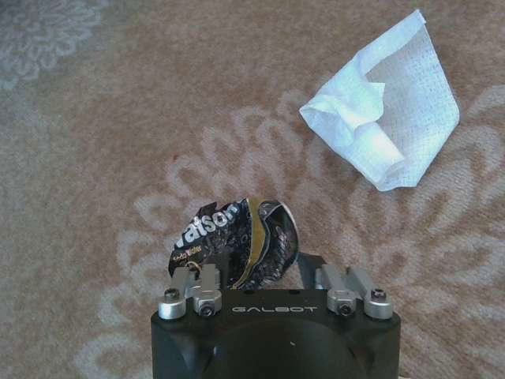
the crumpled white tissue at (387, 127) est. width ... 4.0 in
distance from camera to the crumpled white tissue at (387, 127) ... 10.0 in
